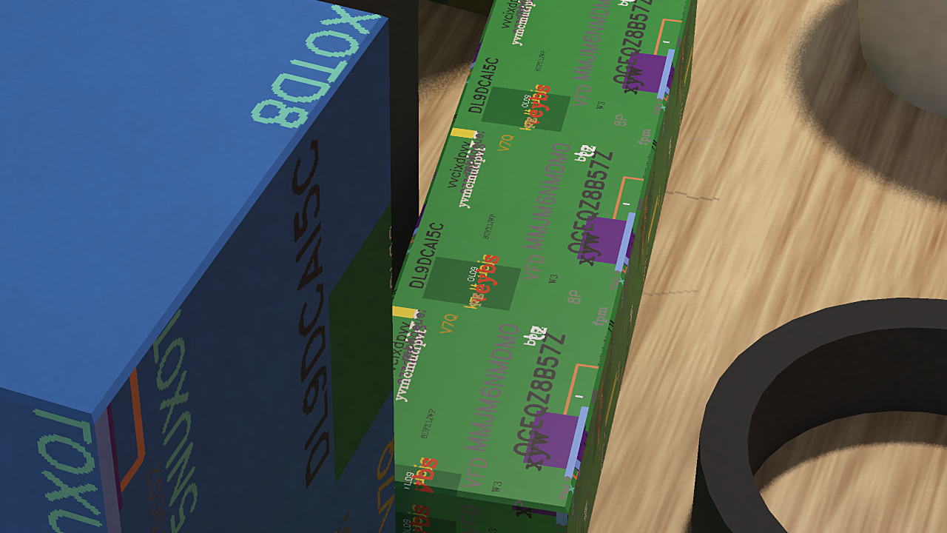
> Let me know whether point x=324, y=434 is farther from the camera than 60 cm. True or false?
False
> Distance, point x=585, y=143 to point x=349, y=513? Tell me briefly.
About 14.7 cm.
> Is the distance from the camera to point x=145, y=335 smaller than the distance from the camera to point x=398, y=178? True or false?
True
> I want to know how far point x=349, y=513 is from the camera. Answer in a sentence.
It's about 40.8 cm away.
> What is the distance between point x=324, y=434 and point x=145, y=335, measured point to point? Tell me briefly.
About 7.9 cm.
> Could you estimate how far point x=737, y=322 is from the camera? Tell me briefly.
Looks like 54.5 cm.
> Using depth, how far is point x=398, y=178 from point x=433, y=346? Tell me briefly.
Around 6.1 cm.
